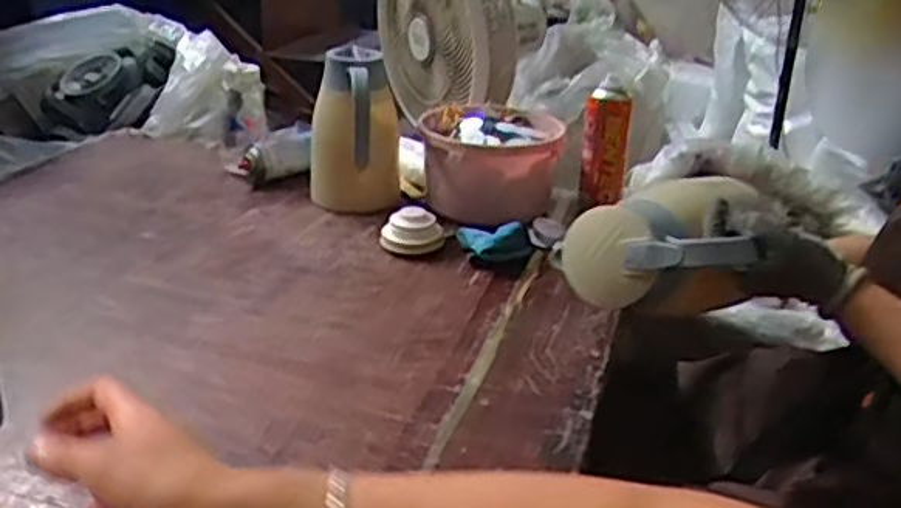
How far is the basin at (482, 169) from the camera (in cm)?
128.5
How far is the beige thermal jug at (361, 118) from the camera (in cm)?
127.5
